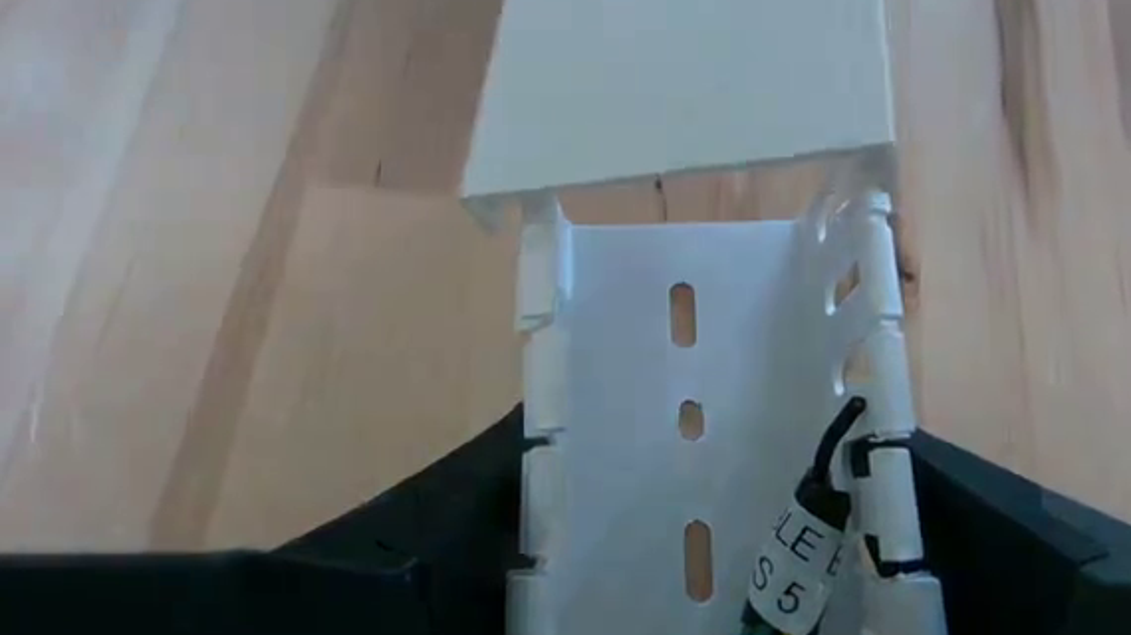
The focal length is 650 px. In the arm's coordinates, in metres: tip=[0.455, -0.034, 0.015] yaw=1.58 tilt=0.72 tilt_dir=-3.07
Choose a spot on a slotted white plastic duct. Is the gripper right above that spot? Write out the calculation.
Slotted white plastic duct: pixel (683, 423)
Where the gripper would land: (699, 440)
Error right in the picture ≈ -0.003 m
Error up in the picture ≈ 0.002 m
Picture right, in the arm's axes = (cos(yaw), sin(yaw)) = (cos(1.58), sin(1.58)) = (-0.009, 1.000)
Picture up, in the arm's axes = (-sin(yaw), cos(yaw)) = (-1.000, -0.009)
Move = error right * picture right + error up * picture up = -0.003 * (-0.009, 1.000) + 0.002 * (-1.000, -0.009) = (-0.002, -0.003) m
New position = tip + move = (0.455, -0.034) + (-0.002, -0.003) = (0.453, -0.037) m
Length of the move = sqrt((-0.002)^2 + (-0.003)^2) = 0.004 m
Lined up (within 0.02 m)? 0.004 < 0.02, so yes
